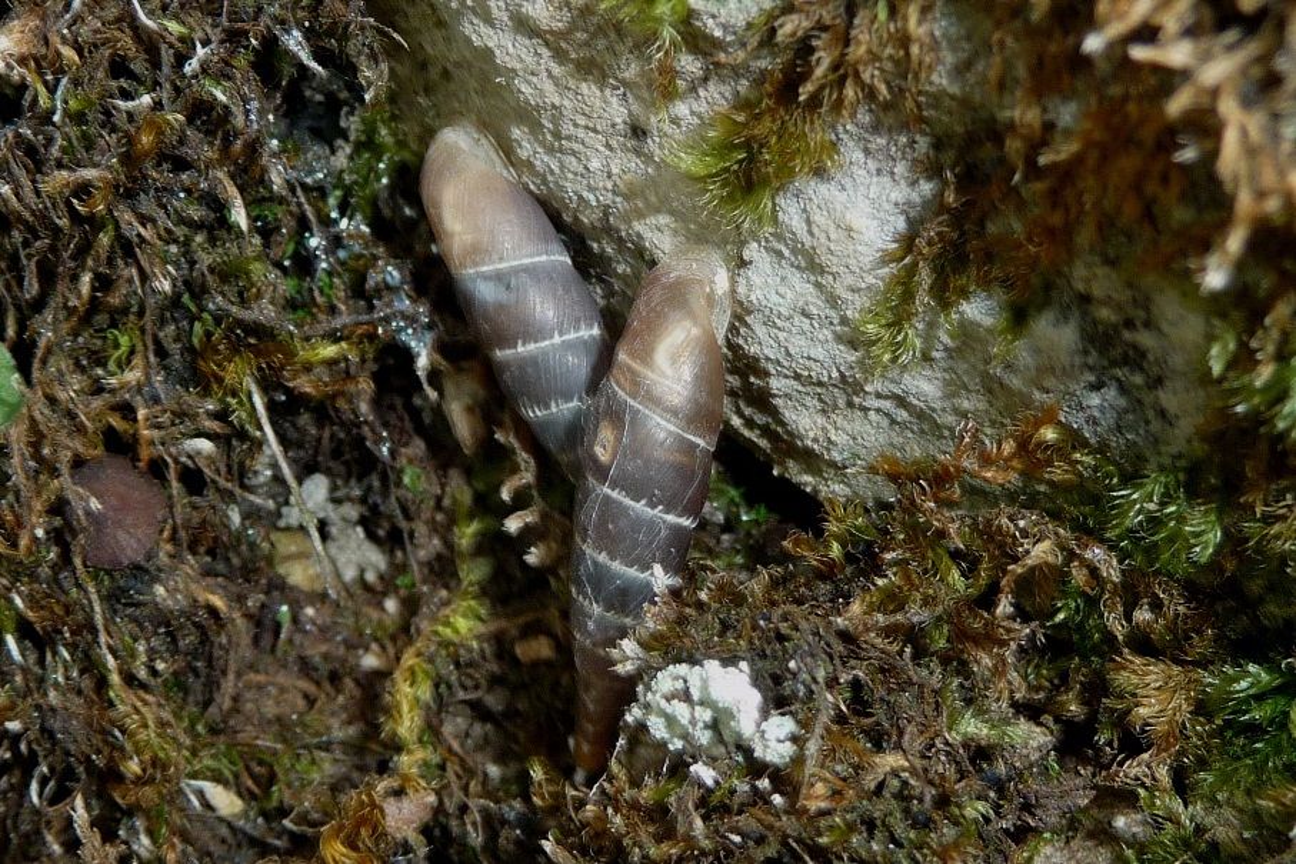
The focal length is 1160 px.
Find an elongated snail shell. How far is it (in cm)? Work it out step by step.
Pixel: (645, 476)
Edge pixels: (580, 767), (696, 253)
Size in pixels = √((696 - 580)² + (767 - 253)²) = 527 px
Real size ≈ 1.8 cm
Distance from the camera = focal length × real size / size in pixels = 1160 × 1.8 / 527 = 4.0 cm
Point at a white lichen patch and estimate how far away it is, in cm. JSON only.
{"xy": [713, 714], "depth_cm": 3.6}
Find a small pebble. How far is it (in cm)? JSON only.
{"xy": [117, 511], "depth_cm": 4.2}
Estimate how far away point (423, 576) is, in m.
0.048
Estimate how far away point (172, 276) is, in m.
0.041
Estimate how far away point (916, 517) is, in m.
0.038
